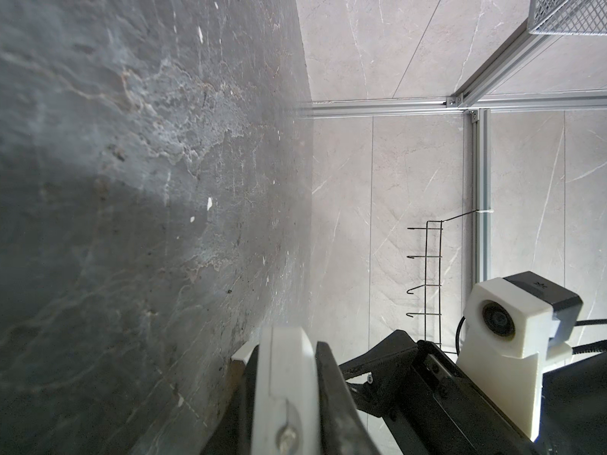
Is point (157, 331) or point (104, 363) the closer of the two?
point (104, 363)

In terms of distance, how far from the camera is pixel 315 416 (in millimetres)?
64

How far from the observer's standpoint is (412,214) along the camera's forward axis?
767 mm

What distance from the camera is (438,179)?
75.7 cm

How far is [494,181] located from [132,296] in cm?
89.9

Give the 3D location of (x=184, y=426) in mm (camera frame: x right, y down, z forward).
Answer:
(-50, 77, 107)

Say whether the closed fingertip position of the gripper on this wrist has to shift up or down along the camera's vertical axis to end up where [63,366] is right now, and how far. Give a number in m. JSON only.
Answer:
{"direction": "up", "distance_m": 0.017}

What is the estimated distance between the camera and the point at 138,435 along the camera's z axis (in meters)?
0.081

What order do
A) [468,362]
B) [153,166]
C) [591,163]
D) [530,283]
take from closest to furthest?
[153,166] → [530,283] → [468,362] → [591,163]

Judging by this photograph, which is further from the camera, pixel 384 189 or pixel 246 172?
pixel 384 189

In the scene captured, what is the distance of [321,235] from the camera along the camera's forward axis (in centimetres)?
79.7

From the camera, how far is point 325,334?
799 mm

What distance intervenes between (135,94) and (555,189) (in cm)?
99.2

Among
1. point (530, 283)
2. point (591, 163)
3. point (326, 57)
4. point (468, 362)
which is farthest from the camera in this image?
point (591, 163)

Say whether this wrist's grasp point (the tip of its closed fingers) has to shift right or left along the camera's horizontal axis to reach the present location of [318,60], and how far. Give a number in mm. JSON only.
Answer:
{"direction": "right", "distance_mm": 39}

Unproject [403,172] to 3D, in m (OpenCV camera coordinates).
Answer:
(0.299, -0.155, 0.769)

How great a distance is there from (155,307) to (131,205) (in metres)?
0.034

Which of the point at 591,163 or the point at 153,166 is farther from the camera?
the point at 591,163

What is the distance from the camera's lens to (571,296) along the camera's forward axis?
147 mm

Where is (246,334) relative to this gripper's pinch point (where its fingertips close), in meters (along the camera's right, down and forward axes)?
(-0.036, 0.024, 0.087)

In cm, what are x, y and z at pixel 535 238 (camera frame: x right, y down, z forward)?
(63.8, 2.7, 73.4)

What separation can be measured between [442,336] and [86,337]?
0.870 meters

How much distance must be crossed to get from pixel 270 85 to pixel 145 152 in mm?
183

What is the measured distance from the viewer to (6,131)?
0.043m

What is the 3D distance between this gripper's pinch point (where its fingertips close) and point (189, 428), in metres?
0.058

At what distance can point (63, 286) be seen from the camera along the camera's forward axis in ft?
0.180
